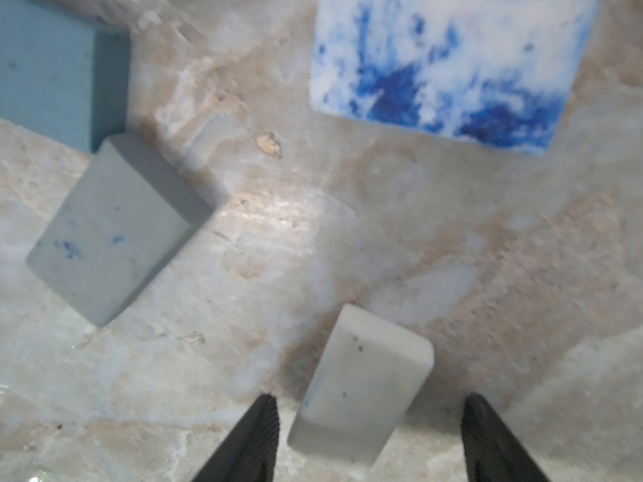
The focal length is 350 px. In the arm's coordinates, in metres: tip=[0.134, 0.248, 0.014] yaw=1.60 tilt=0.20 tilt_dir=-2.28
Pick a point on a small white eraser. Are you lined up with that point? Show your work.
Small white eraser: pixel (360, 379)
Where the gripper would land: (374, 415)
Error right in the image ~ -0.003 m
Error up in the image ~ 0.016 m
Image right, in the arm's axes = (cos(yaw), sin(yaw)) = (cos(1.60), sin(1.60)) = (-0.029, 1.000)
Image up, in the arm's axes = (-sin(yaw), cos(yaw)) = (-1.000, -0.029)
Move = error right * image right + error up * image up = -0.003 * (-0.029, 1.000) + 0.016 * (-1.000, -0.029) = (-0.016, -0.003) m
New position = tip + move = (0.134, 0.248) + (-0.016, -0.003) = (0.118, 0.245) m
Length of the move = sqrt((-0.016)**2 + (-0.003)**2) = 0.016 m
Lined up (within 0.02 m)? 0.016 < 0.02, so yes
